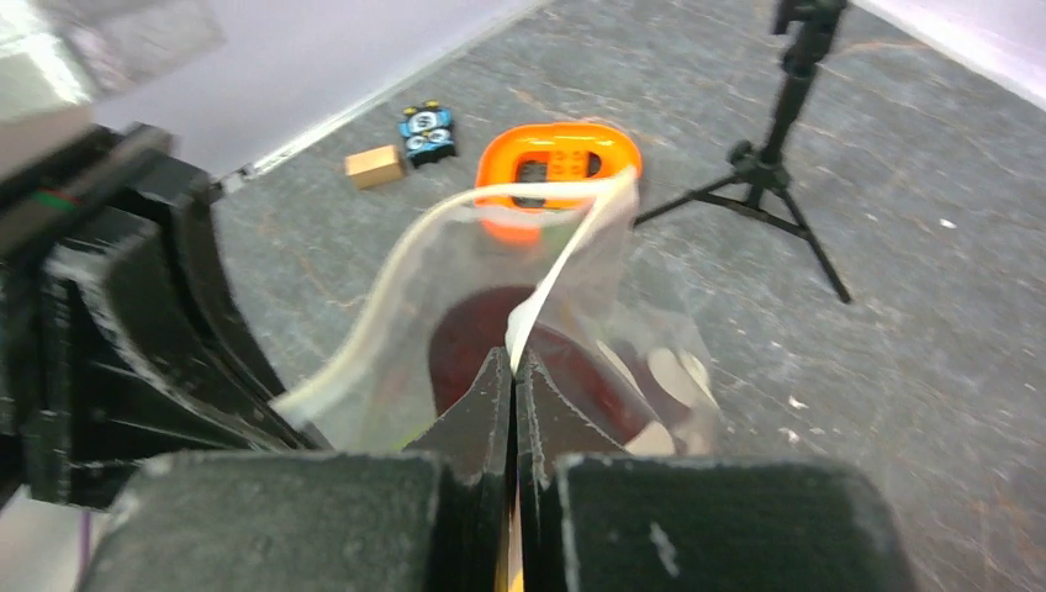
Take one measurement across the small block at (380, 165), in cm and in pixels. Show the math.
True size ≈ 5.5 cm
Opposite edges: (347, 174), (401, 160)
Apparent size = sqrt((401 - 347)^2 + (174 - 160)^2) = 56 px
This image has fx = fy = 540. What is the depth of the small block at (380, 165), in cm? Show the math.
Depth = focal length * true size / apparent size = 540 * 5.5 / 56 = 53.0 cm
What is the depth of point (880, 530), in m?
0.031
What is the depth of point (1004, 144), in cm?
44.9
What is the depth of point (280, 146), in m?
0.611
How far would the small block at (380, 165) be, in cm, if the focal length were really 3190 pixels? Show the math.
Depth = focal length * true size / apparent size = 3190 * 5.5 / 56 = 313.3 cm
